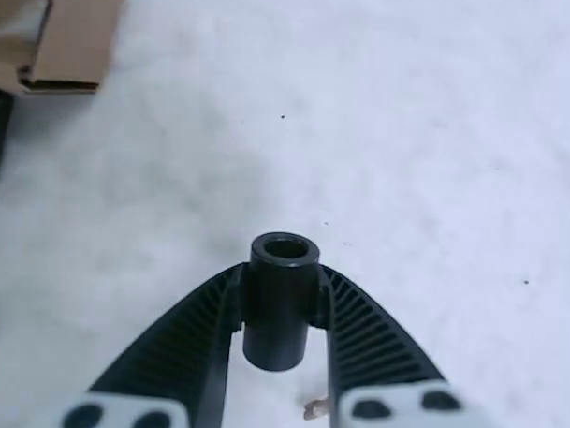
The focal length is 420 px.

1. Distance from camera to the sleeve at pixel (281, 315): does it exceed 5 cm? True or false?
true
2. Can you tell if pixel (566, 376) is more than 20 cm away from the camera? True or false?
false
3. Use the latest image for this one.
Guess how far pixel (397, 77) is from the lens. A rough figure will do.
13 cm
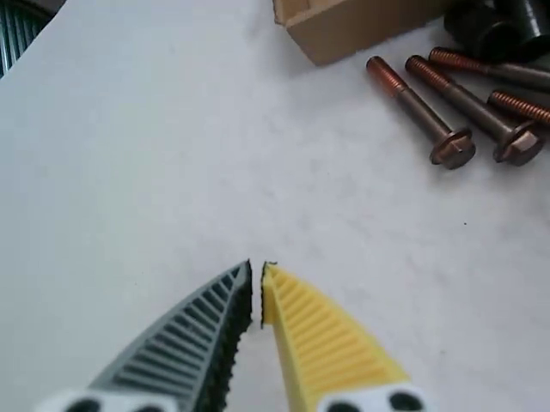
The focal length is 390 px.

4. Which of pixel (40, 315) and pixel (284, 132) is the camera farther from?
pixel (40, 315)
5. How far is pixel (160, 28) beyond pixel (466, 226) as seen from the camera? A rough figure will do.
18 cm
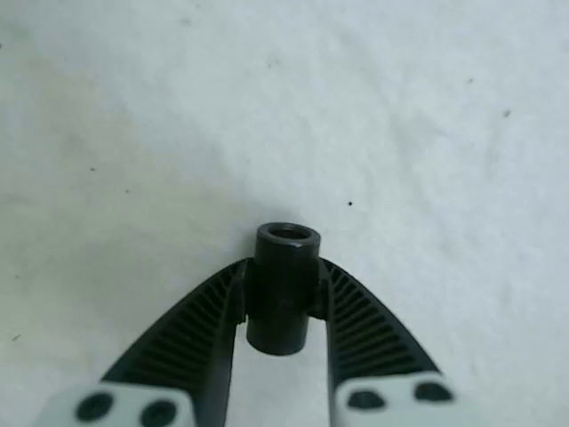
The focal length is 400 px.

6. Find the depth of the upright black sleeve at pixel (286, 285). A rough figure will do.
11 cm
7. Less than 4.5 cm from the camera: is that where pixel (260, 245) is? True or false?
false
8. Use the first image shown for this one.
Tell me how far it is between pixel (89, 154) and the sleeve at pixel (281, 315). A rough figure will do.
8 cm
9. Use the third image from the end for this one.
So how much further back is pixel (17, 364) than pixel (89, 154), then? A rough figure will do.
3 cm
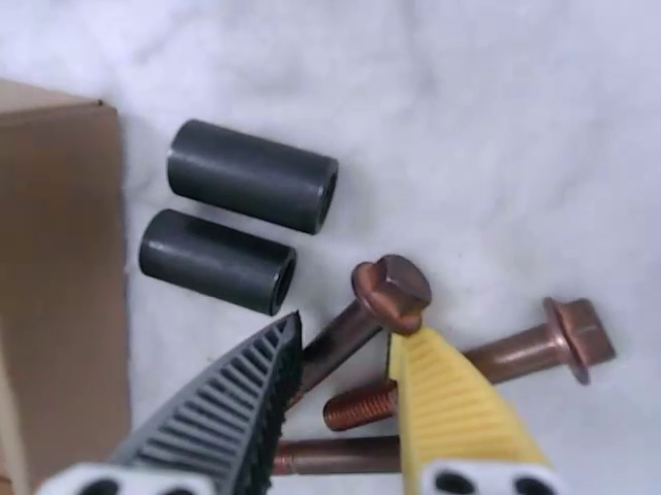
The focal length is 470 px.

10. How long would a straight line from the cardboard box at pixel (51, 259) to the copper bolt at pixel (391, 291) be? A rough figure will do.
9 cm
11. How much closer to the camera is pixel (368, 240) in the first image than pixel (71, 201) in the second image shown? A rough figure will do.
26 cm
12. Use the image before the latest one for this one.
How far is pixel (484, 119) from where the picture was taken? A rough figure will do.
11 cm
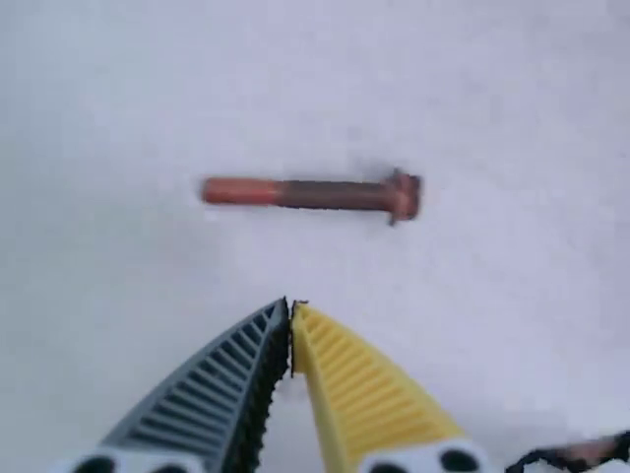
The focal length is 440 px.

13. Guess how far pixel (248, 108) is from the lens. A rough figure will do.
15 cm
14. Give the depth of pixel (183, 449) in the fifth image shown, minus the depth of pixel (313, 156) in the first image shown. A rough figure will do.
-5 cm
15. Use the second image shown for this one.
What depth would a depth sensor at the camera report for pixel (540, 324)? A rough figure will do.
15 cm
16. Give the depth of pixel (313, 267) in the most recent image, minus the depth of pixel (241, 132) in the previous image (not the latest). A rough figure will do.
5 cm
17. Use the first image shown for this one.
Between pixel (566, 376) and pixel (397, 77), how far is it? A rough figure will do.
13 cm
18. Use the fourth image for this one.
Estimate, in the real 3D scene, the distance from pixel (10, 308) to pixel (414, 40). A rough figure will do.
12 cm
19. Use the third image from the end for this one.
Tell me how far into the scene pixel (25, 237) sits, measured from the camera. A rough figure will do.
12 cm
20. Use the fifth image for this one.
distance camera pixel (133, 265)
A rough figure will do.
18 cm
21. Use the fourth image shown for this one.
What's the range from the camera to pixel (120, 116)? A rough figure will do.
14 cm
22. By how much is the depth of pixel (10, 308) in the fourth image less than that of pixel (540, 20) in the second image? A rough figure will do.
5 cm
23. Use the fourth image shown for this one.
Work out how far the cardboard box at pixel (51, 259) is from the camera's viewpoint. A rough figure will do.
13 cm
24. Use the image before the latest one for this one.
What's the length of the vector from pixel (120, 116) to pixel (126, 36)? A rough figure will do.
2 cm
